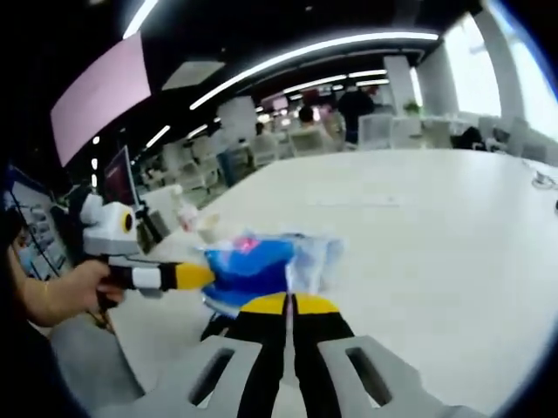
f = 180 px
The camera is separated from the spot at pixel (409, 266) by 24.0 centimeters.
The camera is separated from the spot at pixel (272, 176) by 88.1 centimeters.
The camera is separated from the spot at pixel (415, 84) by 324.9 centimeters.
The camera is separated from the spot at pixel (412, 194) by 41.1 centimeters.
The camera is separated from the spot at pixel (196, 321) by 24.9 centimeters.
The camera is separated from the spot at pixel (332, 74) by 393.8 centimeters.
